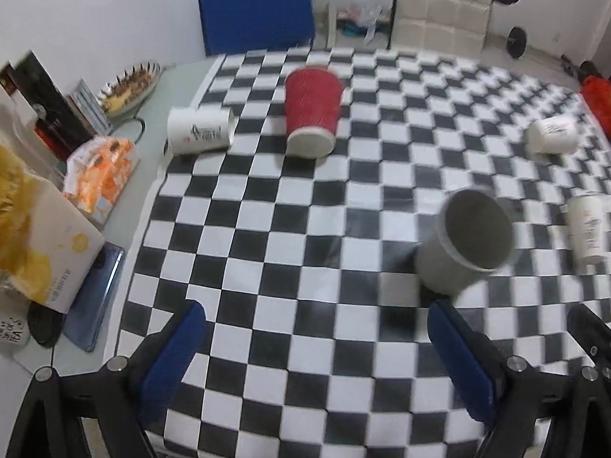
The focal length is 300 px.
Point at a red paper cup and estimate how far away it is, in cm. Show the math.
Location: (314, 90)
Endpoints: (285, 111), (339, 113)
Apparent size = sqrt((339 - 285)^2 + (113 - 111)^2) = 54 px
Real size: about 7.2 cm
Depth = focal length * real size / apparent size = 300 * 7.2 / 54 = 40.0 cm
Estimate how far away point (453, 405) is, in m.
0.248
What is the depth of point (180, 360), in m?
0.089
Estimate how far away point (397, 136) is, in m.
0.420
